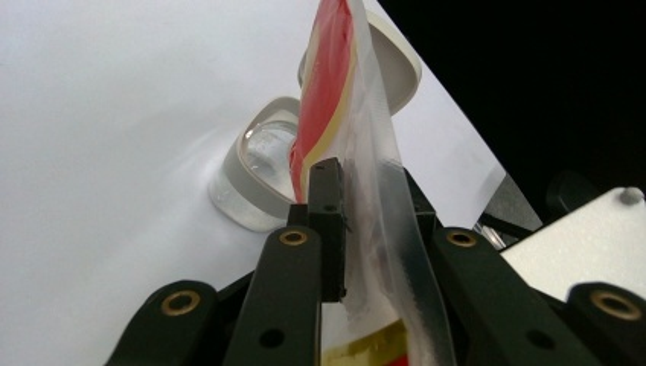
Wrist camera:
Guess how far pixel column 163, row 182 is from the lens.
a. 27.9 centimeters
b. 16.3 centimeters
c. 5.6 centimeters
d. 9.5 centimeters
a.
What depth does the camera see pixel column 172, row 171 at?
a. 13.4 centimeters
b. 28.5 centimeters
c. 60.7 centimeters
b.
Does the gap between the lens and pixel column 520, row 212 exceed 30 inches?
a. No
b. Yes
b.
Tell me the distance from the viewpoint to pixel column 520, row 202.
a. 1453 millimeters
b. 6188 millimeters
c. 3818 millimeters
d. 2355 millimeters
a.
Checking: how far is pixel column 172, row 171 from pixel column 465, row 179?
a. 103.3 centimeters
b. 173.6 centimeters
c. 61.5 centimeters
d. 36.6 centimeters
d.
